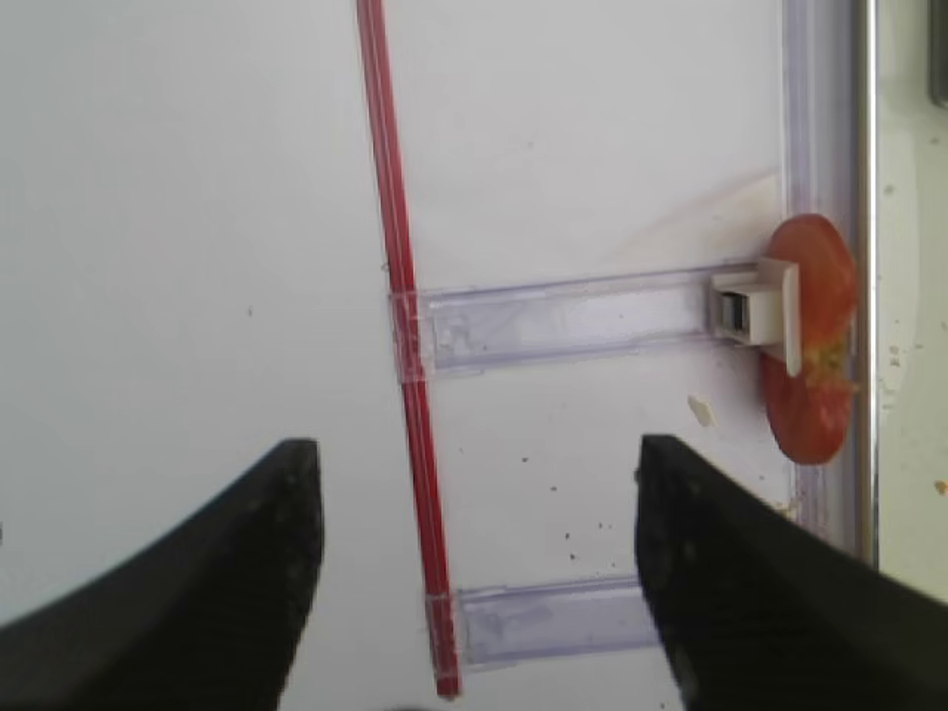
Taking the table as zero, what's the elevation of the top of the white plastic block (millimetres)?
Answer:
It reaches 48 millimeters.
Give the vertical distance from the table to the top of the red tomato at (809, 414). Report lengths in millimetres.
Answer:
Its top is 59 millimeters up.
